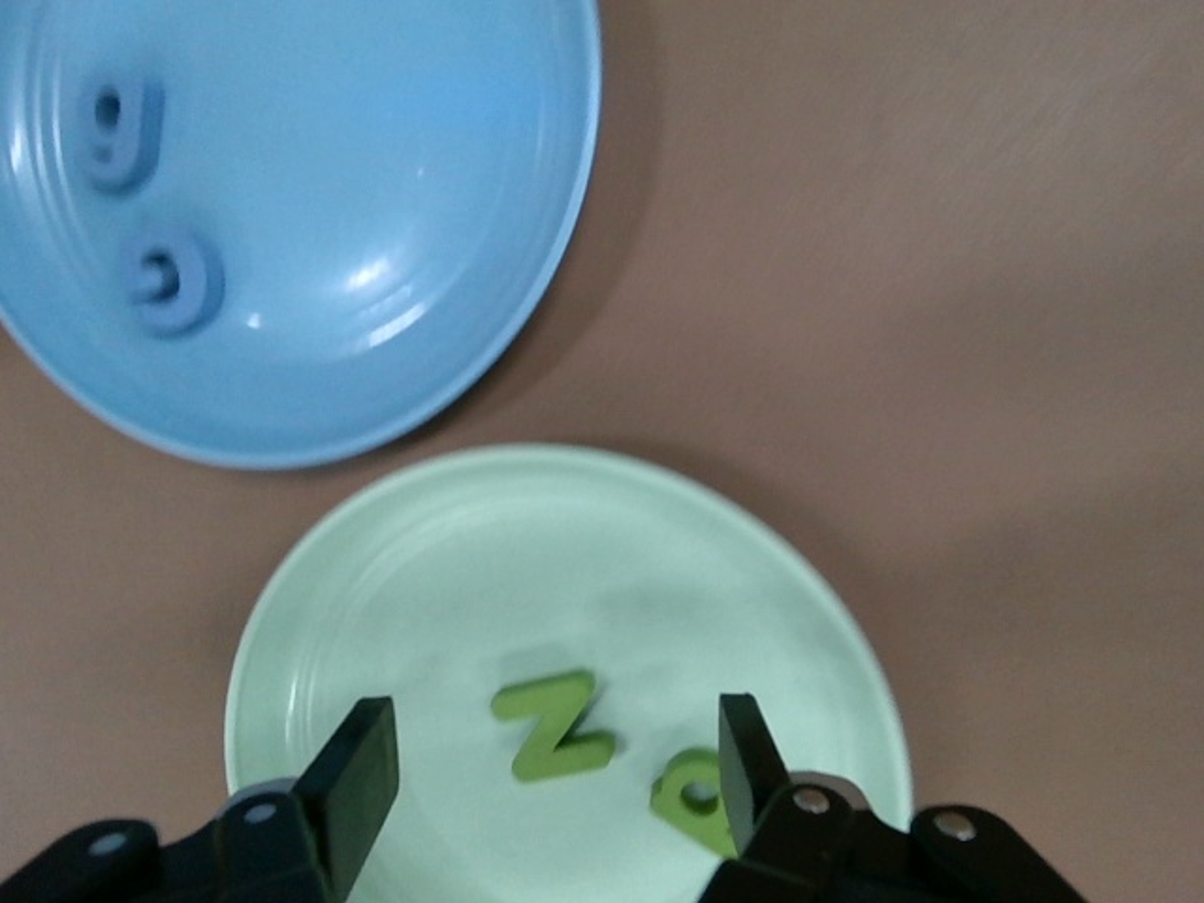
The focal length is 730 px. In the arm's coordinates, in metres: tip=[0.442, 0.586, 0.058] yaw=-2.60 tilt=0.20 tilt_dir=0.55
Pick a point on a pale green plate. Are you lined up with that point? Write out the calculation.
Pale green plate: pixel (491, 569)
Where the gripper would land: (607, 628)
Gap right in the image ~ -0.036 m
Gap up in the image ~ 0.018 m
Image right, in the arm's axes = (cos(yaw), sin(yaw)) = (cos(-2.60), sin(-2.60)) = (-0.857, -0.516)
Image up, in the arm's axes = (-sin(yaw), cos(yaw)) = (0.516, -0.857)
Move = gap right * image right + gap up * image up = -0.036 * (-0.857, -0.516) + 0.018 * (0.516, -0.857) = (0.040, 0.003) m
Target = tip + move = (0.442, 0.586) + (0.040, 0.003) = (0.482, 0.589) m
Length of the move = sqrt(0.040**2 + 0.003**2) = 0.040 m
Lined up (within 0.02 m)? 0.040 >= 0.02, so no
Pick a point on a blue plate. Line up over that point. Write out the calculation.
Blue plate: pixel (369, 164)
Where the gripper would land: (607, 628)
Gap right in the image ~ -0.070 m
Gap up in the image ~ 0.140 m
Image right, in the arm's axes = (cos(yaw), sin(yaw)) = (cos(-2.60), sin(-2.60)) = (-0.857, -0.516)
Image up, in the arm's axes = (-sin(yaw), cos(yaw)) = (0.516, -0.857)
Move = gap right * image right + gap up * image up = -0.070 * (-0.857, -0.516) + 0.140 * (0.516, -0.857) = (0.132, -0.084) m
Target = tip + move = (0.442, 0.586) + (0.132, -0.084) = (0.574, 0.502) m
Length of the move = sqrt(0.132**2 + (-0.084)**2) = 0.156 m
Lined up already (within 0.02 m)? 0.156 >= 0.02, so no
